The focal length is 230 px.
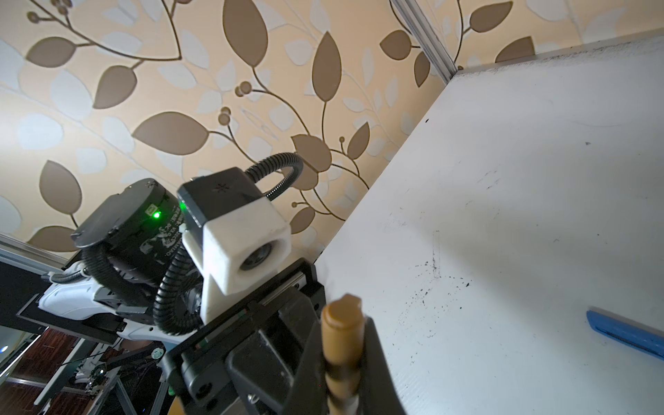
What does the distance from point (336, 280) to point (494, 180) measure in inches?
15.42

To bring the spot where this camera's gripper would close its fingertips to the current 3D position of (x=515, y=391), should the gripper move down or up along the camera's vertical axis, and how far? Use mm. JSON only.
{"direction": "down", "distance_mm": 141}

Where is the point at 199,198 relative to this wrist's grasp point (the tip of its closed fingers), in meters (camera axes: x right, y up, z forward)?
(-0.057, 0.052, 0.002)

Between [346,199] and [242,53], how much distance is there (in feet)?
1.51

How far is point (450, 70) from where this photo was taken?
2.297ft

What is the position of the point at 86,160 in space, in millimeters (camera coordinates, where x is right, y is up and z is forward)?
(-573, 86, 525)

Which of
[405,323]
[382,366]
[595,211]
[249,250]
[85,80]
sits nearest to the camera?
[382,366]

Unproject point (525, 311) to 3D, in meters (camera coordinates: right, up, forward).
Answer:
(0.220, -0.123, 0.276)

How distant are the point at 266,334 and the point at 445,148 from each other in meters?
0.52

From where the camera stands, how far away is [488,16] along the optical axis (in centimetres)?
50.7

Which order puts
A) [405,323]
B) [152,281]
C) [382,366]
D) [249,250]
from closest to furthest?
[382,366] < [249,250] < [152,281] < [405,323]

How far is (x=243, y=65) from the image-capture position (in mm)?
561

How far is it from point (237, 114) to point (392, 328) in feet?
1.88

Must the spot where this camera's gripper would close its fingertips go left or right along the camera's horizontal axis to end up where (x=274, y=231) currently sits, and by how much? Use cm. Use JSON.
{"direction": "left", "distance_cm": 2.9}

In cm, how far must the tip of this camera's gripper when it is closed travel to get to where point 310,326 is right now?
5.1

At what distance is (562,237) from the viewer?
287mm

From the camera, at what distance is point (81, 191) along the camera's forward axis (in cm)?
53.9

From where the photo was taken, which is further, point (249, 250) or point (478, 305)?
point (478, 305)

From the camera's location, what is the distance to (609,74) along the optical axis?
0.35m

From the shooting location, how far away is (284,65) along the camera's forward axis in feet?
1.93

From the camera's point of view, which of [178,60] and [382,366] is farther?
[178,60]

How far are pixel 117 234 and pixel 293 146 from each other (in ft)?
1.76

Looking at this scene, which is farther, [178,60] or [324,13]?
[324,13]

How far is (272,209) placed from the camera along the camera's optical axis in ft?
0.35

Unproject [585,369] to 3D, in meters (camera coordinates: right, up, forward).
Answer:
(0.233, -0.151, 0.221)

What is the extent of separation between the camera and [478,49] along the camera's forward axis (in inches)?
23.32

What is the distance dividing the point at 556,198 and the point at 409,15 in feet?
1.87
